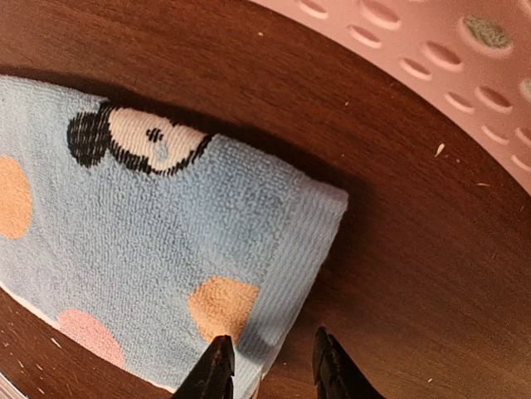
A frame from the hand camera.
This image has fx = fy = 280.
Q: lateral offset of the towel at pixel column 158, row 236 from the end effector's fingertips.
4.0 centimetres to the left
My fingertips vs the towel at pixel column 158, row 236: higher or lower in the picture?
lower
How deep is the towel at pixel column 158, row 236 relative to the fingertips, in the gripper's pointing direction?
approx. 1.6 centimetres
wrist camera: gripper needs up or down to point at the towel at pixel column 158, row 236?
up
